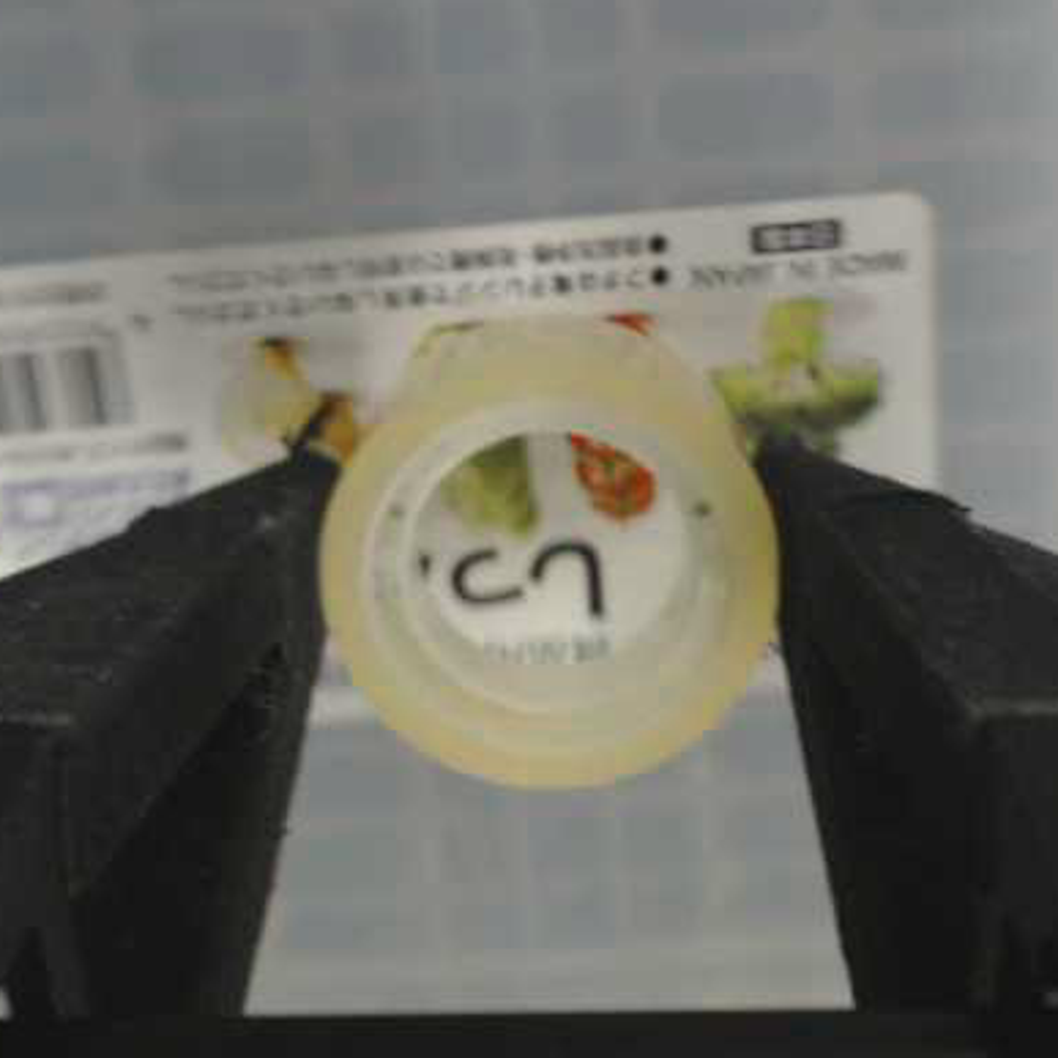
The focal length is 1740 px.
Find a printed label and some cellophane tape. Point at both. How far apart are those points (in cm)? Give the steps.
Printed label: at (69, 367), depth: about 17.7 cm
Cellophane tape: at (550, 586), depth: about 18.2 cm
Difference in the image plane: about 5.4 cm
Depth difference = 18.2 - 17.7 = 0.5 cm
Distance = sqrt(difference in the image plane^2 + depth difference^2) = sqrt(5.4^2 + 0.5^2) = 5.4 cm
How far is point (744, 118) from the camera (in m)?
0.169
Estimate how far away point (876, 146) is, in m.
0.170
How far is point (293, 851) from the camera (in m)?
0.194
